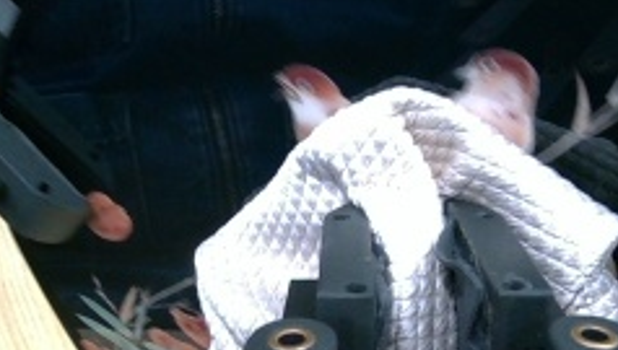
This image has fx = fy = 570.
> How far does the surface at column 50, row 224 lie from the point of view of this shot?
Approx. 0.151 meters.
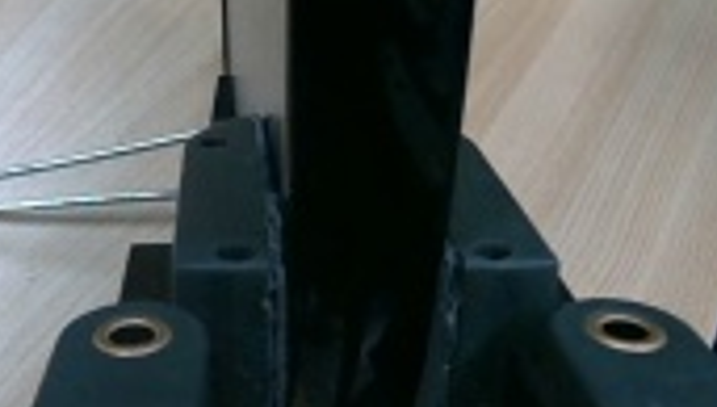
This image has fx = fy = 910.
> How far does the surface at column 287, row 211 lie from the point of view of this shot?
Approx. 0.088 meters.
